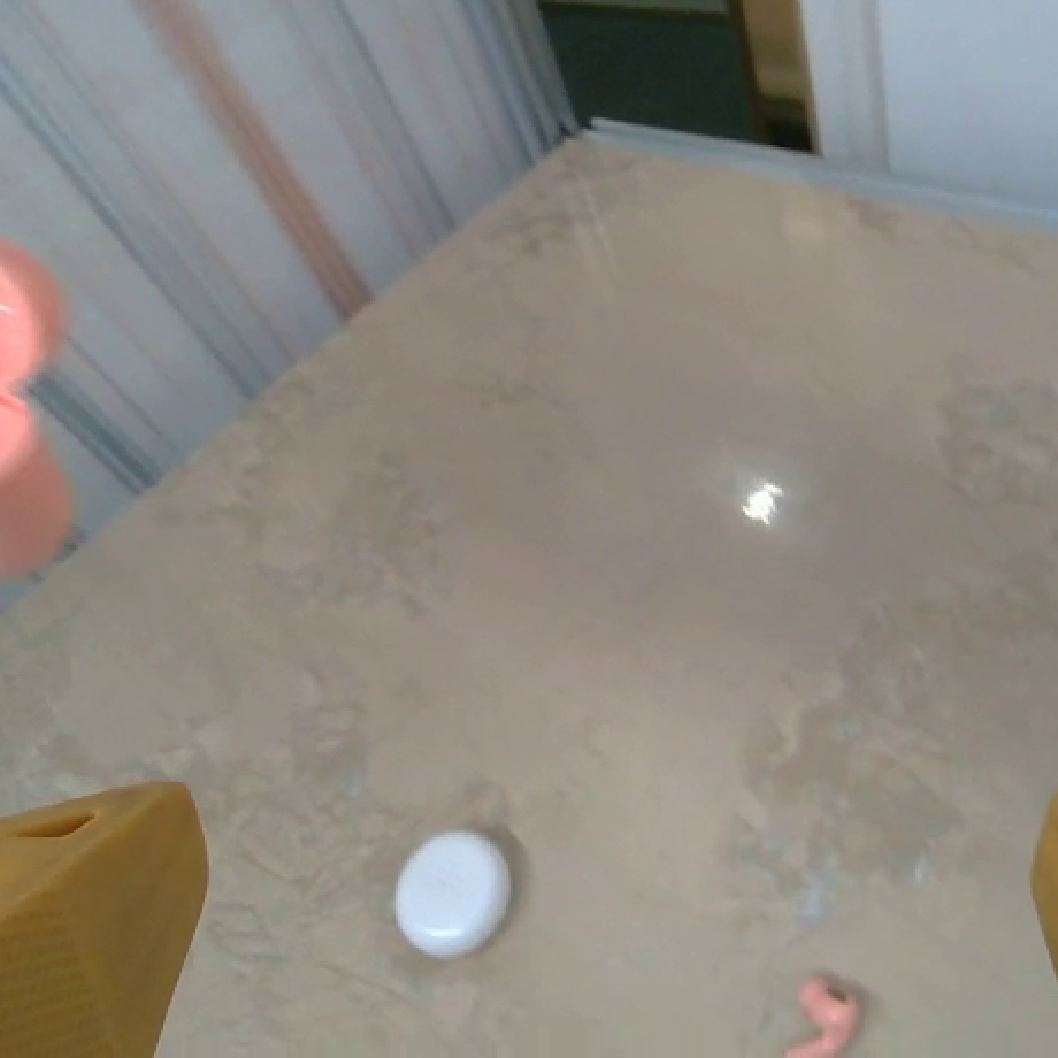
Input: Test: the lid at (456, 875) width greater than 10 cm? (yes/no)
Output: no
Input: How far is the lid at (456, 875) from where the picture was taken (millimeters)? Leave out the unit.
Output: 376
